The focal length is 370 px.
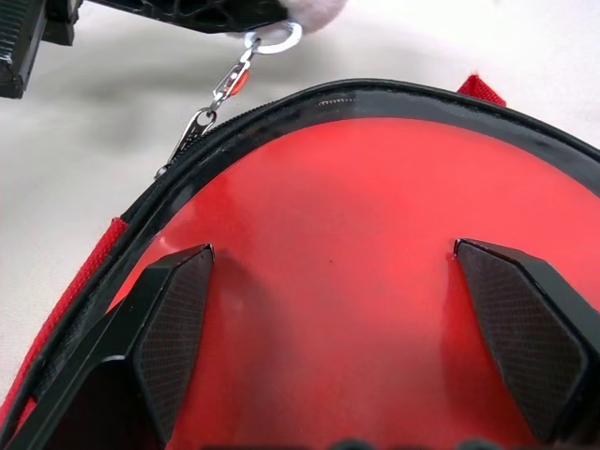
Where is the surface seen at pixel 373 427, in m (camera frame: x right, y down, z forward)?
(0.018, 0.046, 0.083)

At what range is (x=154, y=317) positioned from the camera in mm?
65

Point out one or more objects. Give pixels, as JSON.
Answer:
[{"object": "metal clip", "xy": [225, 84]}]

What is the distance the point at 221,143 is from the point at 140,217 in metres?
0.036

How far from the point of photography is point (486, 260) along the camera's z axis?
0.292 ft

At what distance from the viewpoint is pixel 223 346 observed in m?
0.091

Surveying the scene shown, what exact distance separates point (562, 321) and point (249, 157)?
0.092 meters

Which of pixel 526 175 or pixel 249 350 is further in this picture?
pixel 526 175

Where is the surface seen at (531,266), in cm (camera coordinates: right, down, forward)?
(4.9, 0.9, 7.5)

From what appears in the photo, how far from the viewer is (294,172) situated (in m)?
0.120

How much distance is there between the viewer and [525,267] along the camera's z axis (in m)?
0.075

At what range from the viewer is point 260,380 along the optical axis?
8.7 cm

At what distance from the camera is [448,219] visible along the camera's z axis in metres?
0.115

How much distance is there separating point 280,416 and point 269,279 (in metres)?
0.034

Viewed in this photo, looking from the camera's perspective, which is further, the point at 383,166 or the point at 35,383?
the point at 383,166

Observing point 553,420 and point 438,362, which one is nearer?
point 553,420

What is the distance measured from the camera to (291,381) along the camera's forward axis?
0.088 meters

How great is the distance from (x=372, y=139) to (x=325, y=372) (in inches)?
3.17
